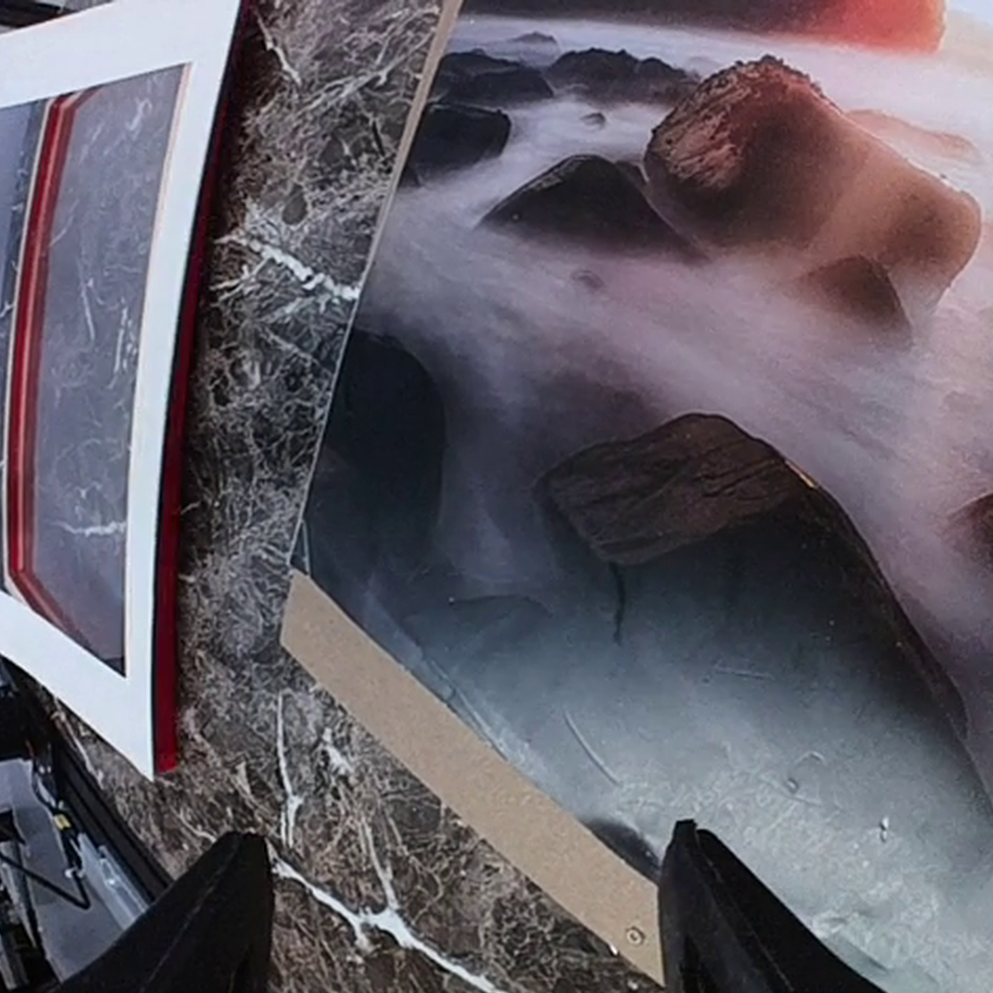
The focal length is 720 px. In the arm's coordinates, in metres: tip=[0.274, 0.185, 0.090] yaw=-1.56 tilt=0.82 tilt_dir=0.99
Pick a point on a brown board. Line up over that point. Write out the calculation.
Brown board: pixel (483, 788)
Going straight down, the gripper lands at: (693, 730)
Error right in the picture: about -0.062 m
Error up in the picture: about -0.030 m
Picture right, in the arm's axes = (cos(yaw), sin(yaw)) = (cos(-1.56), sin(-1.56)) = (0.011, -1.000)
Picture up, in the arm's axes = (-sin(yaw), cos(yaw)) = (1.000, 0.011)
Move = error right * picture right + error up * picture up = -0.062 * (0.011, -1.000) + (-0.030) * (1.000, 0.011) = (-0.031, 0.062) m
New position = tip + move = (0.274, 0.185) + (-0.031, 0.062) = (0.243, 0.247) m
Length of the move = sqrt((-0.031)^2 + 0.062^2) = 0.069 m
Already lined up (within 0.02 m)? 0.069 >= 0.02, so no
